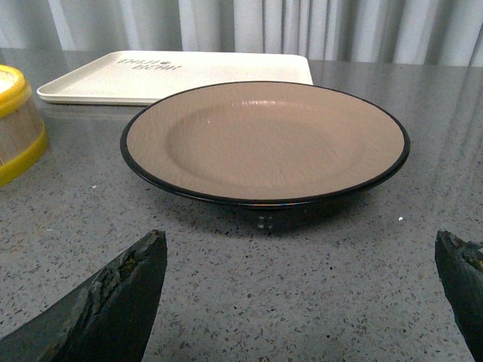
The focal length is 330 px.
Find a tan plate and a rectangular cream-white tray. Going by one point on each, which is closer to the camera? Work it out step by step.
Tan plate: pixel (256, 145), depth ≈ 30.1 cm
Rectangular cream-white tray: pixel (128, 78), depth ≈ 54.5 cm
Comparison: 30.1 < 54.5
Closer to the camera: tan plate
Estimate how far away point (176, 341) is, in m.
0.162
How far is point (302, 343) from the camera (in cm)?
16.2
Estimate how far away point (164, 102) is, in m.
0.305
